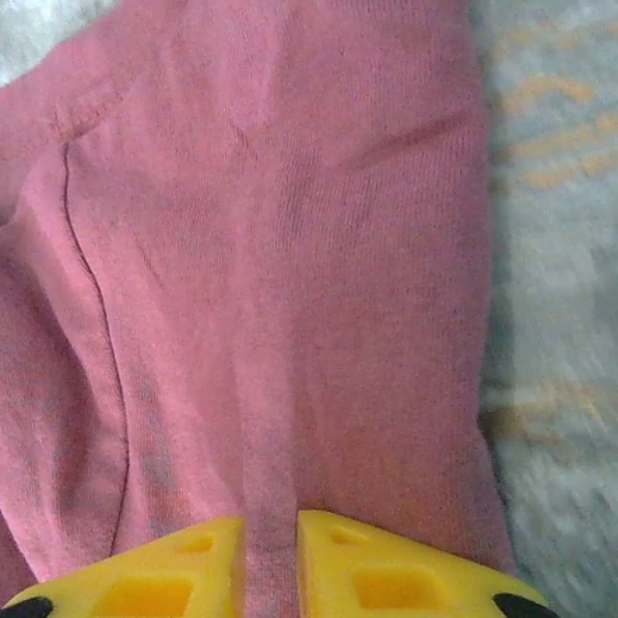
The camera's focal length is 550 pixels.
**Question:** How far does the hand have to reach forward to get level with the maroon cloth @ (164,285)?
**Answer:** ~1.4 in

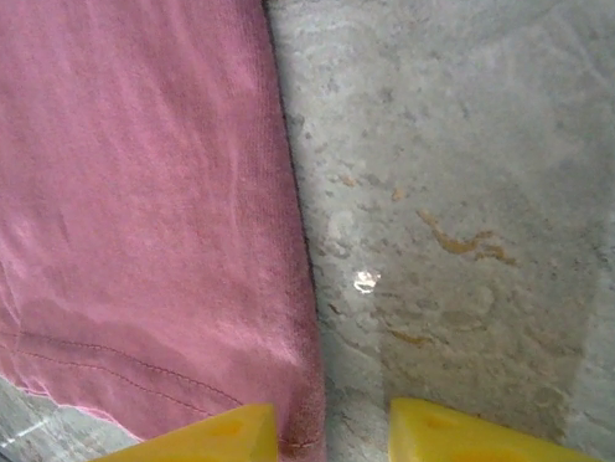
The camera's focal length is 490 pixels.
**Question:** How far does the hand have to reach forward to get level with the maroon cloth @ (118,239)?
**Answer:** ~1.8 in

